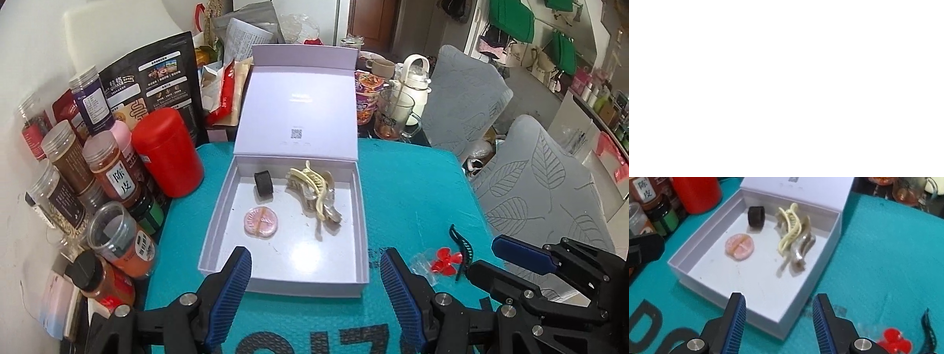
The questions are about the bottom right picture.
**In this image, is the pink round disc at x=740, y=246 narrower than 30 mm?**
Nope

**Which is further into the scene, the dark teal hair clip at x=929, y=332 or the black roll at x=757, y=217? Tell me briefly.**
The black roll, I'd say.

